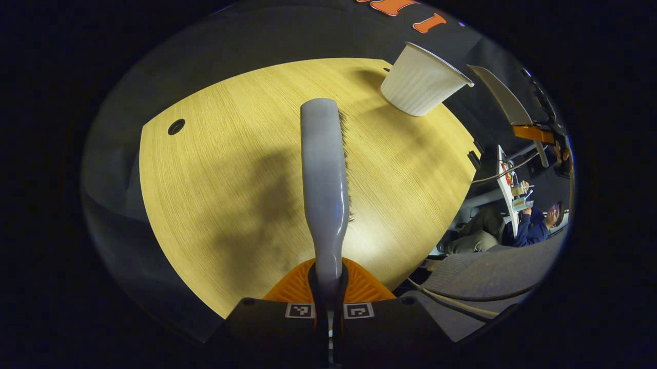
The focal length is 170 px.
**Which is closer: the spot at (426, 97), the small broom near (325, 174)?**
Weighing the spot at (426, 97) against the small broom near (325, 174) for camera distance, the nearer is the small broom near (325, 174).

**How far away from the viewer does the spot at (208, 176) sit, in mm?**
Seen from the camera, the spot at (208, 176) lies at a depth of 257 mm.

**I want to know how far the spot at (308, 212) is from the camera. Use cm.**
The spot at (308, 212) lies at roughly 10.9 cm from the camera.

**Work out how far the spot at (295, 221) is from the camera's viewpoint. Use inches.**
In this image, the depth of the spot at (295, 221) is roughly 10.6 in.

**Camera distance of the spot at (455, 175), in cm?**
From the lens, the spot at (455, 175) is about 39.7 cm away.

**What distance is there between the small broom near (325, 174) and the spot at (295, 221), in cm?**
The direct distance between the small broom near (325, 174) and the spot at (295, 221) works out to 18.6 cm.

